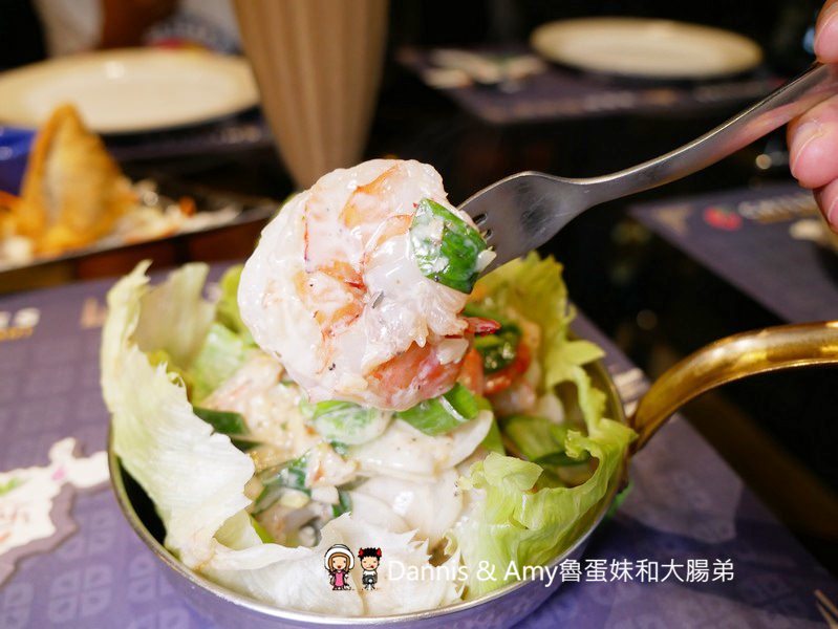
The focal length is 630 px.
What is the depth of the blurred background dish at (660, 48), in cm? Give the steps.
Edge pixels: (533, 48), (761, 48)
Actual size ≈ 25.0 cm
Apparent size = 761 − 533 = 228 px
Distance from the camera = focal length × actual size / apparent size = 630 × 25.0 / 228 = 69.1 cm
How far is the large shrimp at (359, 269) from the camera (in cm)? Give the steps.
Edge pixels: (379, 159), (379, 409)
Actual size ≈ 6.7 cm
Apparent size = 409 − 159 = 250 px
Distance from the camera = focal length × actual size / apparent size = 630 × 6.7 / 250 = 16.9 cm
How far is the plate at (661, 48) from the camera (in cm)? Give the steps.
Edge pixels: (530, 42), (762, 55)
Actual size ≈ 25.4 cm
Apparent size = √((762 − 530)² + (55 − 42)²) = 232 px
Distance from the camera = focal length × actual size / apparent size = 630 × 25.4 / 232 = 69.0 cm
